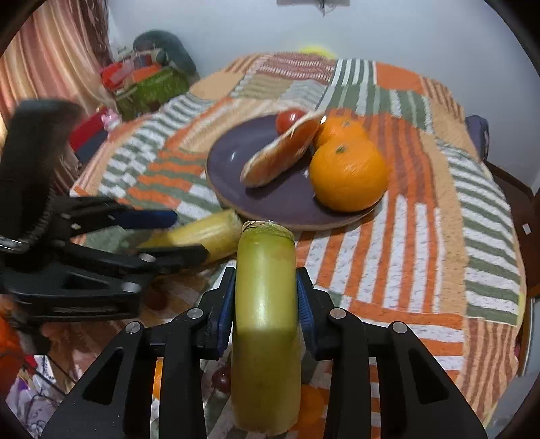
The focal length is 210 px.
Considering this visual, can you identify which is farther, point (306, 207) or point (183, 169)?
point (183, 169)

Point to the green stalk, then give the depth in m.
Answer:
(265,338), 0.081 m

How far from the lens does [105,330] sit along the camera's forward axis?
5.21 inches

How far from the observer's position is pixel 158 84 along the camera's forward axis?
1.10 meters

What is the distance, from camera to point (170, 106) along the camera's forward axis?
339 mm

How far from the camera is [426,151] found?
21.4cm

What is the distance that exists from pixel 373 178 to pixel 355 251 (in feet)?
0.20

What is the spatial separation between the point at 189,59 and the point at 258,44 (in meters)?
0.52

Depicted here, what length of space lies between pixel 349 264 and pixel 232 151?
0.570ft

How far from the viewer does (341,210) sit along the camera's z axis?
161 mm

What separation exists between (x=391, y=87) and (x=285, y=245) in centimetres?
42.7

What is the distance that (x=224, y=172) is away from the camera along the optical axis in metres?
0.21

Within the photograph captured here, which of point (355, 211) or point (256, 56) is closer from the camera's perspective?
point (355, 211)

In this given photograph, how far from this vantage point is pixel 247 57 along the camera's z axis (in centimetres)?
44.8

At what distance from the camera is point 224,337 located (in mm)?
71

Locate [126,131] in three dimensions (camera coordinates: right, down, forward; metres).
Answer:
(-0.284, -0.190, 0.332)

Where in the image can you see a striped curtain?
(50, 60)

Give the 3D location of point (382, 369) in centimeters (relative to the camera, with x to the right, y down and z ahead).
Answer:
(4.4, 5.4, 5.4)

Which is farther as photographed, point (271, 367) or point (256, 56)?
point (256, 56)
